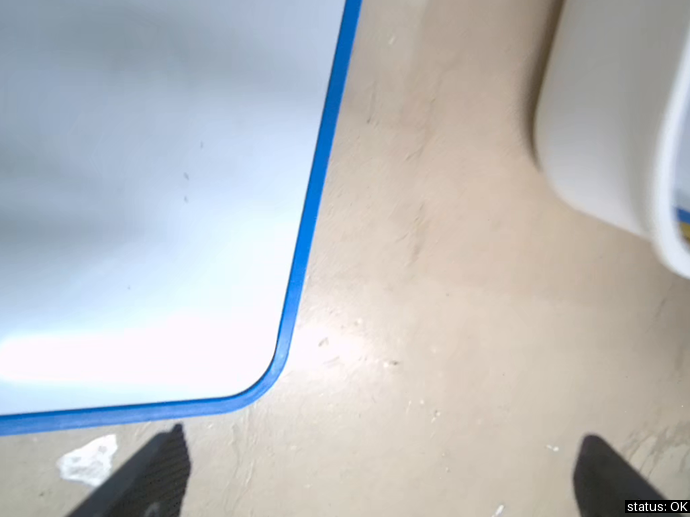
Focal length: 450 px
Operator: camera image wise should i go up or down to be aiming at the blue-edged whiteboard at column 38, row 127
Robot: up
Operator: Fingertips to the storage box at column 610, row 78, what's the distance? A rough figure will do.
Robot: 14 cm
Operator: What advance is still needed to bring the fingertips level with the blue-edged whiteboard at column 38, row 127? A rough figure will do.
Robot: 5 cm
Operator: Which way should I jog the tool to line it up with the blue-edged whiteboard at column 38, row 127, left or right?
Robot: left
